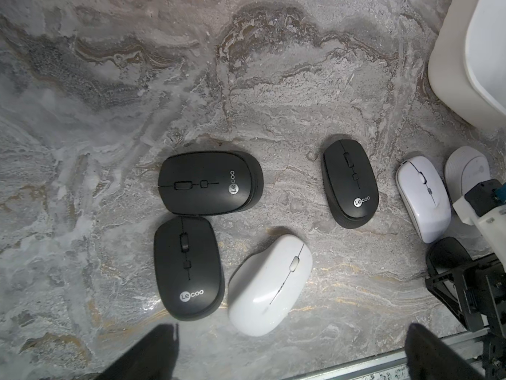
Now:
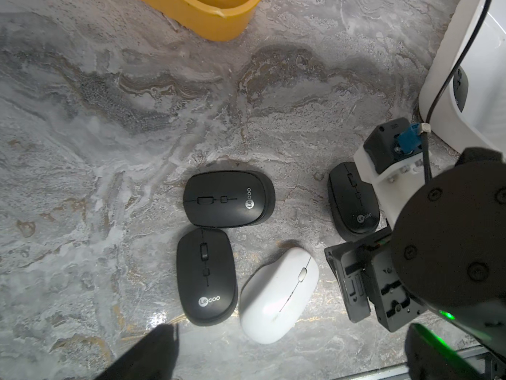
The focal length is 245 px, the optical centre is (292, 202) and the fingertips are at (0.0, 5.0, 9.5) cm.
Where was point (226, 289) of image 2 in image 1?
[210, 282]
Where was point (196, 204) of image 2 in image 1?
[173, 189]
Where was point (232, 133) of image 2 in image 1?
[213, 108]
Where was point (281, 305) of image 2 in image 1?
[271, 297]
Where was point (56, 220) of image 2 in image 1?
[13, 210]
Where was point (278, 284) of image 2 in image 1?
[268, 274]
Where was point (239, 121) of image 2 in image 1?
[221, 94]
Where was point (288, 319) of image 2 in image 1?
[279, 310]
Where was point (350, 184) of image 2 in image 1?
[347, 164]
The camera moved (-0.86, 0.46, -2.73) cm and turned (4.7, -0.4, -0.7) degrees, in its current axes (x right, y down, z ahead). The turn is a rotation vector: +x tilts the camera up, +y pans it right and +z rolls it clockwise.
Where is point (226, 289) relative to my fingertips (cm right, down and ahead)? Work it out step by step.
Same point in image 1: (210, 282)
Lens distortion: small
Corrected for the turn = (210, 282) rotated by (-4.7, 0.4, 0.7) degrees = (208, 304)
Parallax in x = 208 − 226 = -18 px
Pixels from centre = 208 − 292 = -84 px
Depth = (focal length × move right − pixels from centre × move ahead) / parallax = (245 × (-0.86) − (-84) × (-2.73)) / (-18) = (-210.7 − 229.32) / (-18) = -440.02 / (-18) = 24.4 cm
Right of the camera ≈ -6.6 cm
Down from the camera ≈ 8.1 cm
Offset = (right, down, depth) − fingertips = (-6.6, 8.1, 24.4) − (0.0, 5.0, 9.5) = (-6.6, 3.1, 14.9) cm
Is that point where the fingertips would close? no
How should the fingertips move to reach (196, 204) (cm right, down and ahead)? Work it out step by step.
Same point in image 1: (173, 189)
Lens distortion: small
Corrected for the turn = (173, 189) rotated by (-4.7, 0.4, 0.7) degrees = (175, 208)
Parallax in x = 175 − 196 = -21 px
Pixels from centre = 175 − 292 = -117 px
Depth = (focal length × move right − pixels from centre × move ahead) / parallax = (245 × (-0.86) − (-117) × (-2.73)) / (-21) = (-210.7 − 319.41) / (-21) = -530.11 / (-21) = 25.2 cm
Right of the camera = (x − centre x) × depth / focal length = (196 − 292) × 25.2 / 245 = -9.9 cm
Down from the camera = (y − centre y) × depth / focal length = (204 − 202) × 25.2 / 245 = 0.2 cm
Offset = (right, down, depth) − fingertips = (-9.9, 0.2, 25.2) − (0.0, 5.0, 9.5) = (-9.9, -4.8, 15.7) cm
Is that point where the fingertips would close? no
